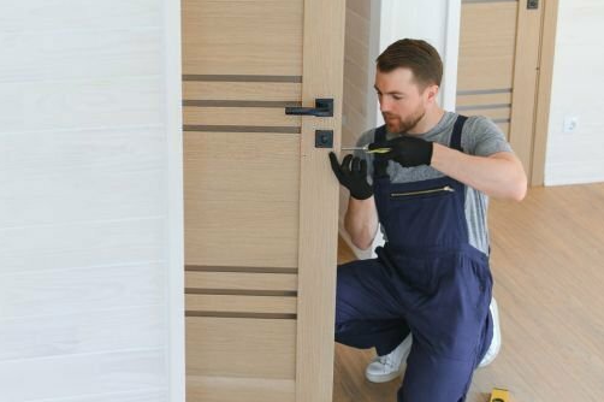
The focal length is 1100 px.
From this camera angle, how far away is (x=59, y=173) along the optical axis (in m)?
1.83

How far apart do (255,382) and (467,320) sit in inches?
26.3

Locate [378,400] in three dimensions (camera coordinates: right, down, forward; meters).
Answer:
(0.24, 0.63, 3.58)

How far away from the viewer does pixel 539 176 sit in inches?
216

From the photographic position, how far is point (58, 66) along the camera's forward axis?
1771mm

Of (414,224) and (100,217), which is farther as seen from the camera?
(414,224)

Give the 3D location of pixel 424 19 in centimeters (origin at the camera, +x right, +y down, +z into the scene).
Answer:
(46, -68, 418)

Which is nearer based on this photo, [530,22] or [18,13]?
[18,13]

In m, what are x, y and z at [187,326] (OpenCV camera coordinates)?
(-0.36, 0.39, 3.41)

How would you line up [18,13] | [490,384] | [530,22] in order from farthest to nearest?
[530,22]
[490,384]
[18,13]

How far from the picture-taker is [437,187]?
3.37 meters

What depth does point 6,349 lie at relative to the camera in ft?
6.28

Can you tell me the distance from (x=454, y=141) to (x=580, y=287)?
1311 millimetres

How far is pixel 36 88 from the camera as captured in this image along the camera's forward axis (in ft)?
5.83

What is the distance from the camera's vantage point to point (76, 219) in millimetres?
1862

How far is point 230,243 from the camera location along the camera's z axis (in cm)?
329

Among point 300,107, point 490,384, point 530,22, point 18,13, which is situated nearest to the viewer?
point 18,13

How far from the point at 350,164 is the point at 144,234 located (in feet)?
4.72

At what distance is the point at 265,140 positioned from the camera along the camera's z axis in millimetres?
3176

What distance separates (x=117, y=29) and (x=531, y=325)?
8.76 ft

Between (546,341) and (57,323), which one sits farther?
(546,341)

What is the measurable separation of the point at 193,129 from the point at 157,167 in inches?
51.9

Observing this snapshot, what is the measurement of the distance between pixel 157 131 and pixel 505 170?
1.61 metres
